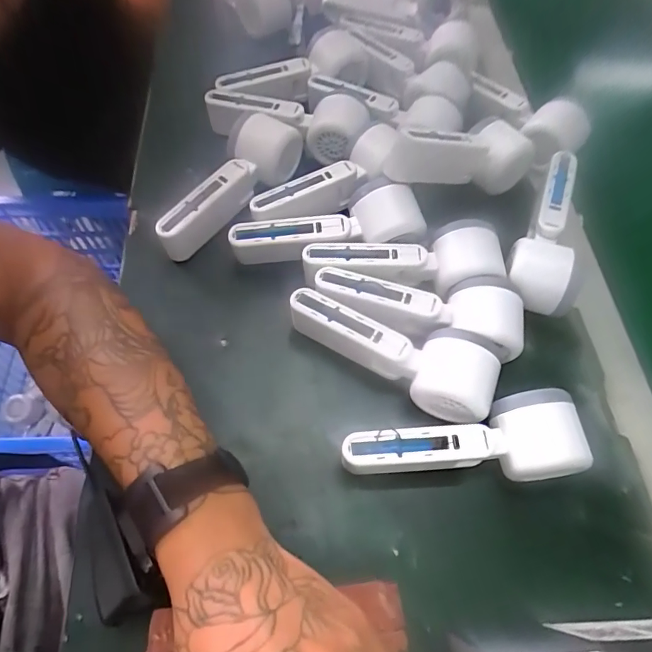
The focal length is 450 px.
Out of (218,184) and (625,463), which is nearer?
(625,463)

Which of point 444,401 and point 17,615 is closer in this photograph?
point 444,401

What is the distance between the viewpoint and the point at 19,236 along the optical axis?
302mm

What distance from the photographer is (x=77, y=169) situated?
0.752 metres

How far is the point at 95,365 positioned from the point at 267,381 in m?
0.129

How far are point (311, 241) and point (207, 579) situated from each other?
252 mm

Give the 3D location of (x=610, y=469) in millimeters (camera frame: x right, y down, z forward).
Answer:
(209, 105, 333)

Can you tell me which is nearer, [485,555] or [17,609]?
[485,555]

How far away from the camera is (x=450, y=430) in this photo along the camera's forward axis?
0.309 metres

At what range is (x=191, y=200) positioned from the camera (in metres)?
0.387

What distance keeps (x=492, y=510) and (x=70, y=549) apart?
37.0 cm

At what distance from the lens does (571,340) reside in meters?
0.379

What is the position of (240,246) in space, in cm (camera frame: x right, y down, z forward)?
(-7.2, -6.7, 38.0)

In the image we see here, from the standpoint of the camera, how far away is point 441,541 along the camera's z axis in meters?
0.317

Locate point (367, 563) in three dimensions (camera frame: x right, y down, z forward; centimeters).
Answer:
(2.9, 16.3, 31.0)

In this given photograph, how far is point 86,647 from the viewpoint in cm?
27.4

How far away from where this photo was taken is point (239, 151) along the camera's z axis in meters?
0.409

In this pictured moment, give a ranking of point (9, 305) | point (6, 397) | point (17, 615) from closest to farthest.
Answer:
point (9, 305) → point (17, 615) → point (6, 397)

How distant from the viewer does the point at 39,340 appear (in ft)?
0.958

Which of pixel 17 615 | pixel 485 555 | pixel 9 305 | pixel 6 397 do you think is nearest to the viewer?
pixel 9 305

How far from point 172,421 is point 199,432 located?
0.018 metres

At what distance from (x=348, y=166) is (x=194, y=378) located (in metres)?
0.227

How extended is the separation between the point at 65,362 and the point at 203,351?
106mm
